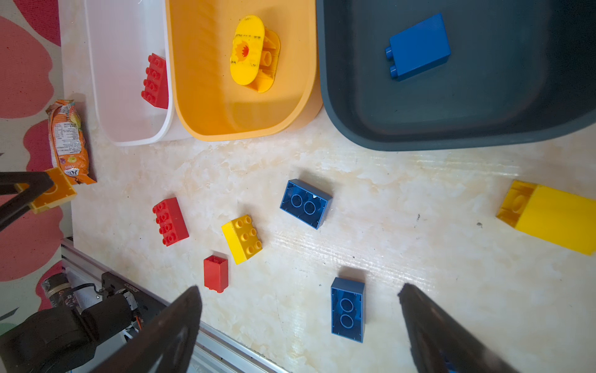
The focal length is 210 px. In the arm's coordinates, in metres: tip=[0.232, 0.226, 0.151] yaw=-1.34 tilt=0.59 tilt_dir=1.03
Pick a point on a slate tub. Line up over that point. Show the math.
Slate tub: pixel (483, 123)
Spot straight below the gripper: (356, 220)
Gap right in the image: about 0.100 m
Gap up in the image: about 0.086 m
Image right, in the arm's axes = (cos(yaw), sin(yaw)) = (cos(-1.34), sin(-1.34)) = (0.229, -0.973)
Image up, in the arm's axes = (-sin(yaw), cos(yaw)) = (0.973, 0.229)
Move = gap right * image right + gap up * image up = 0.100 * (0.229, -0.973) + 0.086 * (0.973, 0.229) = (0.107, -0.078) m
Target = tip + move = (0.232, 0.226) + (0.107, -0.078) = (0.339, 0.148) m
Distance to move = sqrt(0.107^2 + (-0.078)^2) = 0.132 m
Already lined up (within 0.02 m)? 0.132 >= 0.02, so no
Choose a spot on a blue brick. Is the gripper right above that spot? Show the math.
Blue brick: pixel (417, 47)
Spot straight below the gripper: (356, 220)
Gap right in the image: about 0.051 m
Gap up in the image: about 0.144 m
Image right, in the arm's axes = (cos(yaw), sin(yaw)) = (cos(-1.34), sin(-1.34)) = (0.229, -0.973)
Image up, in the arm's axes = (-sin(yaw), cos(yaw)) = (0.973, 0.229)
Move = gap right * image right + gap up * image up = 0.051 * (0.229, -0.973) + 0.144 * (0.973, 0.229) = (0.152, -0.017) m
Target = tip + move = (0.232, 0.226) + (0.152, -0.017) = (0.384, 0.209) m
Distance to move = sqrt(0.152^2 + (-0.017)^2) = 0.153 m
Lined up (within 0.02 m)? 0.153 >= 0.02, so no
